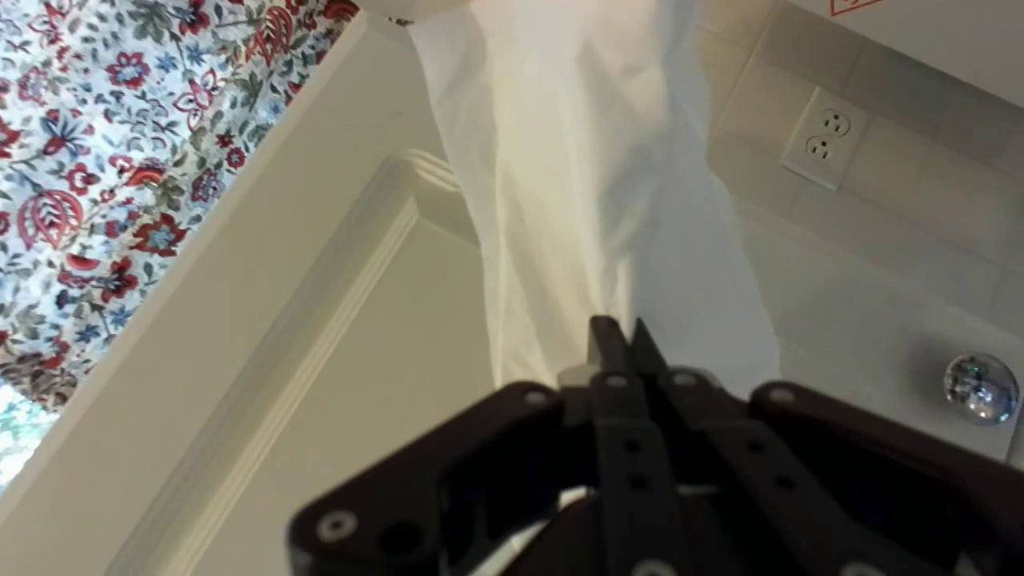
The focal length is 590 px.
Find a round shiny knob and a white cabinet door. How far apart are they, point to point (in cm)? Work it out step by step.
Round shiny knob: pixel (982, 387), depth ≈ 25.6 cm
White cabinet door: pixel (384, 384), depth ≈ 26.3 cm
Offset across the image ≈ 26.2 cm
Depth offset = 26.3 - 25.6 = 0.7 cm
Distance = √(offset across the image² + depth offset²) = √(26.2² + 0.7²) = 26.2 cm
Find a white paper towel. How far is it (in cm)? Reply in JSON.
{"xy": [571, 185], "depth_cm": 16.7}
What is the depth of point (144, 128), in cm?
57.5
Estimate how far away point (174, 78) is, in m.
0.590
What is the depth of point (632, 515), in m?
0.080
